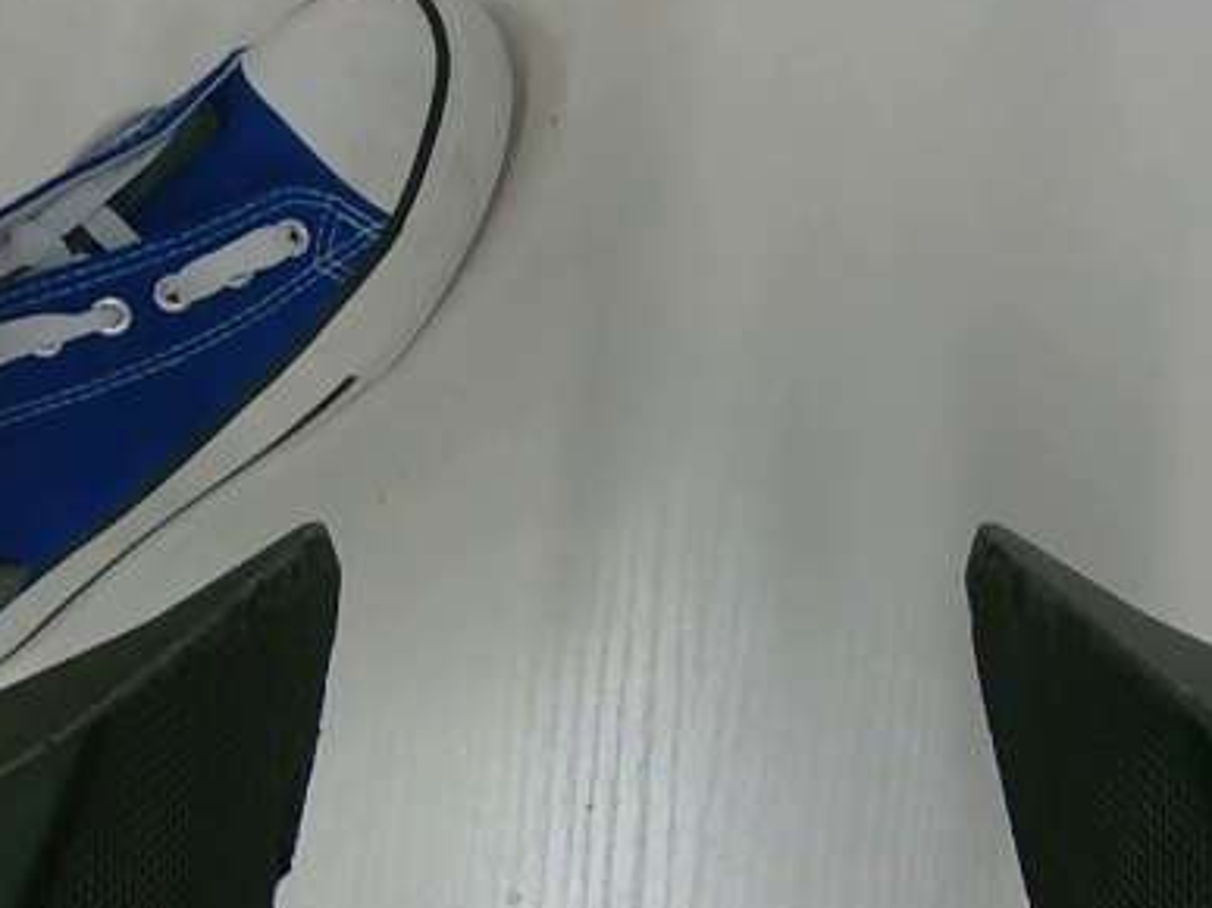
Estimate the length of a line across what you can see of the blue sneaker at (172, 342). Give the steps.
Actual span ≈ 8.5 cm
Edges: (51, 183), (258, 455)
Span in the image = √((258 - 51)² + (455 - 183)²) = 342 px
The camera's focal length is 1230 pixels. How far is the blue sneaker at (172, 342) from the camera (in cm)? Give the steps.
Distance from the camera = focal length · actual span / span in the image = 1230 · 8.5 / 342 = 30.6 cm
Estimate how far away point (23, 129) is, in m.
0.394
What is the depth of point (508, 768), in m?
0.295
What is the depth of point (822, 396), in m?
0.293
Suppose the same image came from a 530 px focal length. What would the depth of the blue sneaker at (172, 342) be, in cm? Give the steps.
Distance from the camera = focal length · actual span / span in the image = 530 · 8.5 / 342 = 13.2 cm
